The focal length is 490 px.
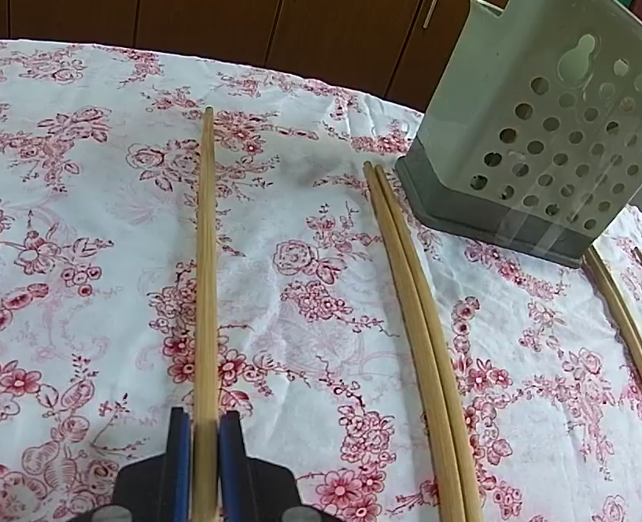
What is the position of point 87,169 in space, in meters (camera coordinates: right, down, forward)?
(-0.096, -0.040, 0.184)

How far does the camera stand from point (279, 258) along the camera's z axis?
0.185m

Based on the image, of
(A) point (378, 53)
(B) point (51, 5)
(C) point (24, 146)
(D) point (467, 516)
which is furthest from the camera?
(A) point (378, 53)

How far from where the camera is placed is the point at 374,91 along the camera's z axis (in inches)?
56.06

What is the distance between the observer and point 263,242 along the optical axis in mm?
188

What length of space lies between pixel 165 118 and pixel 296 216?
0.088 metres

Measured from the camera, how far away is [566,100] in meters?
0.192

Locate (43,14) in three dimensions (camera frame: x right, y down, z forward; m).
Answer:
(-0.722, -0.727, 1.071)

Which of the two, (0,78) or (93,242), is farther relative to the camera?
(0,78)

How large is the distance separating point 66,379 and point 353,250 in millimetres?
126

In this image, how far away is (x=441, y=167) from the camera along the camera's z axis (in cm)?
22.8

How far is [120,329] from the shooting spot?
0.450 feet

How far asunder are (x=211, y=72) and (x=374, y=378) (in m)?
0.217

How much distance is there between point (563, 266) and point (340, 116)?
0.164 metres

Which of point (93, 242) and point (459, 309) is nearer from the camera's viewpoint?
point (93, 242)

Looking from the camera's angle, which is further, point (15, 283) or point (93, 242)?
point (93, 242)

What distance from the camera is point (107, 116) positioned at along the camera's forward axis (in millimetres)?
217

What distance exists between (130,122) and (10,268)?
109 millimetres

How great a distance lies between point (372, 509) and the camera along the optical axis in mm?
127

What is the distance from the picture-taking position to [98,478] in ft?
0.340

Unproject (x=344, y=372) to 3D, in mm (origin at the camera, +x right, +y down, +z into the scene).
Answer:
(9, 36, 157)

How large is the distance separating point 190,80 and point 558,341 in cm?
24.7

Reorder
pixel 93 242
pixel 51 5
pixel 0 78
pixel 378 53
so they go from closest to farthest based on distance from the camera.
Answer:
pixel 93 242, pixel 0 78, pixel 51 5, pixel 378 53
